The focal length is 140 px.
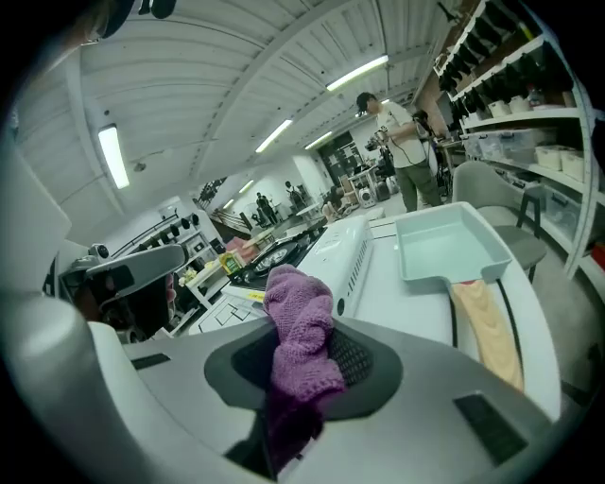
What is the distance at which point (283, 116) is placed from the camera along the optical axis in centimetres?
284.4

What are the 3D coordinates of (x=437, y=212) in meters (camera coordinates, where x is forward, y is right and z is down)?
(0.270, 0.316, -0.078)

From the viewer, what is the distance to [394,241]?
0.32m

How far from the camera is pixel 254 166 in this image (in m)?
4.63

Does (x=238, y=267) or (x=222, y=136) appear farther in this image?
(x=222, y=136)

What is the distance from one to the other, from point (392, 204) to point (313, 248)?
10.069 feet

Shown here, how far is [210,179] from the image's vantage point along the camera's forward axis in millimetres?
3526

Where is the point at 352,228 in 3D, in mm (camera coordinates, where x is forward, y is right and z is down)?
(294, 97, -34)

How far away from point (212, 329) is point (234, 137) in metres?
3.90

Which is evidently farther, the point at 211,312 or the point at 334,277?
the point at 211,312

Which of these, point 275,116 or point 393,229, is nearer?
point 393,229

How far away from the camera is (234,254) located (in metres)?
1.97

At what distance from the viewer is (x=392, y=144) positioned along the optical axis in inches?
46.33

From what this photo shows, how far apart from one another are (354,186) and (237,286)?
13.243 feet

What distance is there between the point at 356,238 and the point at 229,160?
484.0 cm

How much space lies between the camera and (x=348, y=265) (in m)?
0.21

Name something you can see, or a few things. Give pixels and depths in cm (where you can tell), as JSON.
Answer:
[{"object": "cloth", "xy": [302, 327]}, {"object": "stove", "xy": [326, 250], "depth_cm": 26.4}]

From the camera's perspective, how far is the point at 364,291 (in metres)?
0.24
